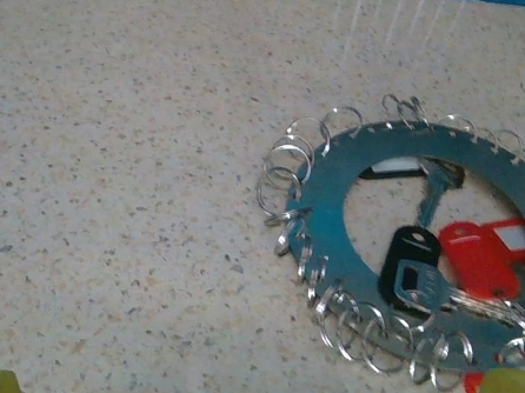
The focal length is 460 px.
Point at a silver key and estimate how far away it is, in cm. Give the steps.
Position in the image: (424, 291)
Edges: (396, 276), (523, 325)
Apparent size = sqrt((523 - 396)**2 + (325 - 276)**2) = 136 px
True size ~ 5.3 cm
Depth = focal length * true size / apparent size = 460 * 5.3 / 136 = 17.9 cm
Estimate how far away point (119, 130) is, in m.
0.249
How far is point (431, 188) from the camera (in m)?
0.235
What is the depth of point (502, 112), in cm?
28.1
